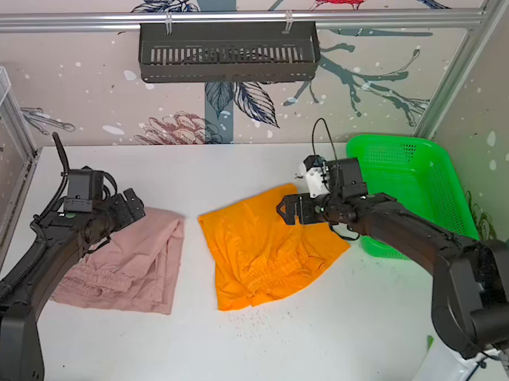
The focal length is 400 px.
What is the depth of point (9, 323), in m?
0.44
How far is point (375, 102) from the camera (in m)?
1.16
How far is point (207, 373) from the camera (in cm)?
82.4
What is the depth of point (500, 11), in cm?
91.2
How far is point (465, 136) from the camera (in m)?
1.03
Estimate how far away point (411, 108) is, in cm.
117.1
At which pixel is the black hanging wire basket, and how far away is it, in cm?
(183, 55), 107.6 cm
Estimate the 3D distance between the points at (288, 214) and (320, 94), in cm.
44.5
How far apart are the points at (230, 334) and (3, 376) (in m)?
0.53
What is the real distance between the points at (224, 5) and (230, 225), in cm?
52.8
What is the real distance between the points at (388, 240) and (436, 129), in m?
0.71
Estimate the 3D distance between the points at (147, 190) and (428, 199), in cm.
77.0
